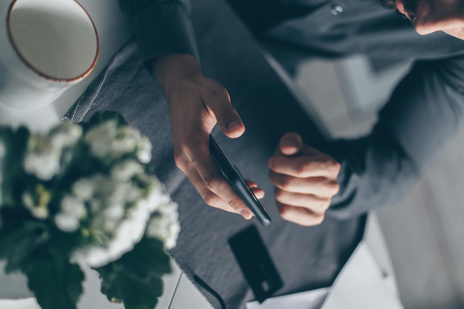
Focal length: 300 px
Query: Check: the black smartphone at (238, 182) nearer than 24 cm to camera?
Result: No
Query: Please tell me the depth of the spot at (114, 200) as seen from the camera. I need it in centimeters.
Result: 26.4
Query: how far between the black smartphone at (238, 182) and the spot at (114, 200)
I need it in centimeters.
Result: 14.3
